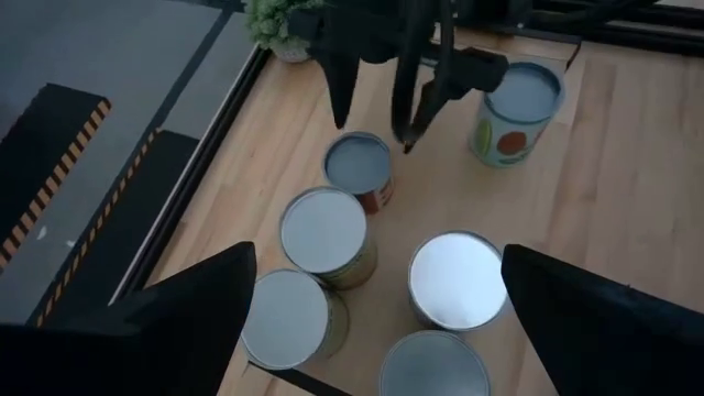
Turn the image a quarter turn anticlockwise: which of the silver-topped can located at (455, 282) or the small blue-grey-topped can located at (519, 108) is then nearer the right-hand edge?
The silver-topped can
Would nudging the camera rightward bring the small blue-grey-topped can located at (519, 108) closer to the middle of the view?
Yes
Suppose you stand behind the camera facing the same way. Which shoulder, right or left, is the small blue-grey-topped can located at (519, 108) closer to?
Right
